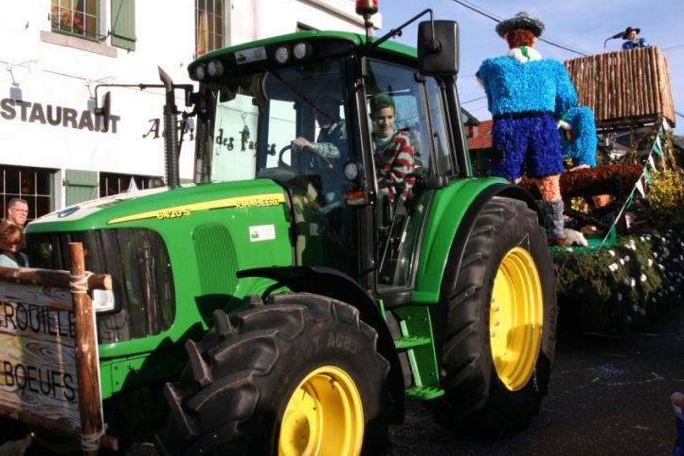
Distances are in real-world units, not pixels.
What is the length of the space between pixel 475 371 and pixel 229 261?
58.2 inches

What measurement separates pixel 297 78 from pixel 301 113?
181 millimetres

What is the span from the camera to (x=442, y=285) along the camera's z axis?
13.6 ft

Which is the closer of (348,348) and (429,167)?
(348,348)

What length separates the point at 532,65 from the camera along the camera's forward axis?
310 inches

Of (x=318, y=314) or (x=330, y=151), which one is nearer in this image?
(x=318, y=314)

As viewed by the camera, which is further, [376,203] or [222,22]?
[222,22]

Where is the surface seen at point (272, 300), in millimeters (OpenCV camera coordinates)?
(-284, 298, 3088)

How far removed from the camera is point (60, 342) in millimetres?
2932

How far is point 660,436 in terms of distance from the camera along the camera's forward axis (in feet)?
14.8

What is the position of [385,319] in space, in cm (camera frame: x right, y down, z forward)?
(20, 43, 354)

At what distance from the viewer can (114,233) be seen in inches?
123

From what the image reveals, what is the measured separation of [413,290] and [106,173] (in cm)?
789

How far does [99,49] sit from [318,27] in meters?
5.01

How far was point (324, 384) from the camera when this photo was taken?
3.21 meters

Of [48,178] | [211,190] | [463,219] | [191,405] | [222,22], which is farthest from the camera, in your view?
[222,22]

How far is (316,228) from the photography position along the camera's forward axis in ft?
12.7

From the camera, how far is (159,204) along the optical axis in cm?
328

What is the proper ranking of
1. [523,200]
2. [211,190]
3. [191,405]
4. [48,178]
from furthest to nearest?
[48,178]
[523,200]
[211,190]
[191,405]

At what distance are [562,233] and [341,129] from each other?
449 centimetres

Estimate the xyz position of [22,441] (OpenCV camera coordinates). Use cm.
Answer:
(-153, 102, 360)

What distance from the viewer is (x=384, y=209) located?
4086 millimetres

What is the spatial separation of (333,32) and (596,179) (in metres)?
6.37
